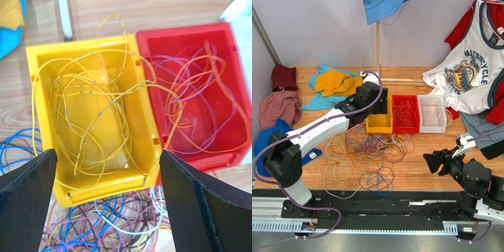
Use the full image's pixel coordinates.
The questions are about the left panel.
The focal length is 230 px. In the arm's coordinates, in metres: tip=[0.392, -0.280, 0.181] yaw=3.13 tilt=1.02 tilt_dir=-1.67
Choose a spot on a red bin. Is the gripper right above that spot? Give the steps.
Red bin: pixel (197, 160)
Going straight down, the gripper lands at: (91, 158)
Gap right in the image ≈ 0.131 m
Gap up in the image ≈ -0.001 m
Image right, in the arm's axes = (cos(yaw), sin(yaw)) = (cos(3.13), sin(3.13)) = (-1.000, 0.012)
Image up, in the arm's axes = (-sin(yaw), cos(yaw)) = (-0.012, -1.000)
Move = gap right * image right + gap up * image up = 0.131 * (-1.000, 0.012) + (-0.001) * (-0.012, -1.000) = (-0.131, 0.003) m
New position = tip + move = (0.392, -0.280) + (-0.131, 0.003) = (0.261, -0.277) m
Length of the move = sqrt((-0.131)^2 + 0.003^2) = 0.131 m
Lined up (within 0.02 m)? 0.131 >= 0.02, so no
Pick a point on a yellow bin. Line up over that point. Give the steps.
Yellow bin: pixel (103, 187)
Going straight down, the gripper lands at: (91, 158)
Gap right in the image ≈ 0.010 m
Gap up in the image ≈ -0.034 m
Image right, in the arm's axes = (cos(yaw), sin(yaw)) = (cos(3.13), sin(3.13)) = (-1.000, 0.012)
Image up, in the arm's axes = (-sin(yaw), cos(yaw)) = (-0.012, -1.000)
Move = gap right * image right + gap up * image up = 0.010 * (-1.000, 0.012) + (-0.034) * (-0.012, -1.000) = (-0.010, 0.034) m
New position = tip + move = (0.392, -0.280) + (-0.010, 0.034) = (0.382, -0.246) m
Length of the move = sqrt((-0.010)^2 + 0.034^2) = 0.035 m
Lined up to begin with (within 0.02 m)? 0.035 >= 0.02, so no
